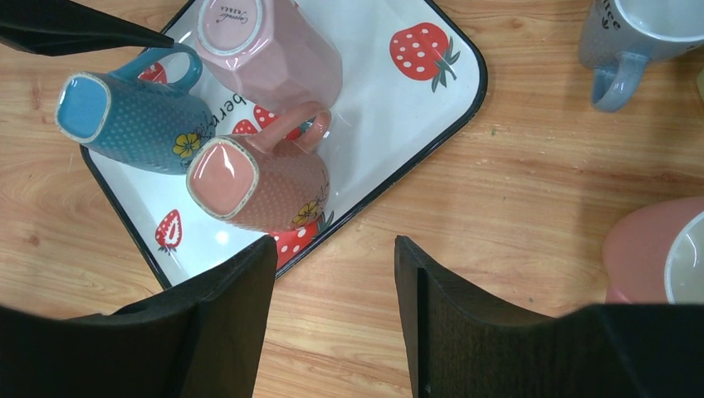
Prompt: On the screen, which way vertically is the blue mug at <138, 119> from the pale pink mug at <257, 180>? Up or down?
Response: up

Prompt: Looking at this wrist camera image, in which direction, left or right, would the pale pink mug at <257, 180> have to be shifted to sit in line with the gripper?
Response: right

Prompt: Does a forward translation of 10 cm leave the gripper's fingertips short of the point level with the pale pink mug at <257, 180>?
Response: no

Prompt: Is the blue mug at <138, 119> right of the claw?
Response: no

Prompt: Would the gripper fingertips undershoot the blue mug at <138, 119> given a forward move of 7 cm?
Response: yes

